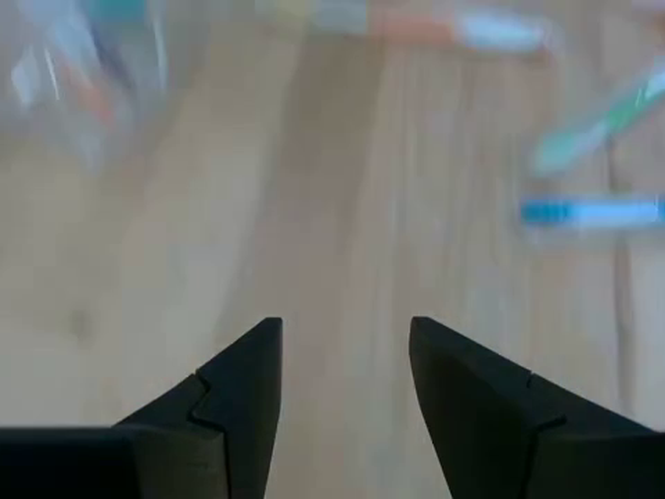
Between the spot at pixel 563,190 and the spot at pixel 14,71, which is at greater depth? The spot at pixel 563,190
Depth ordering question: the spot at pixel 450,50 in front of the spot at pixel 24,33 relative to the camera? No
How much farther off is the spot at pixel 326,63 than the spot at pixel 642,404, in cm? 3.4 cm
How much distance separates the camera from the spot at pixel 585,219, in cm? 24.3 cm
In three-dimensional space, how far apart are the spot at pixel 563,190 and the spot at pixel 24,33, in cm? 29.0 cm
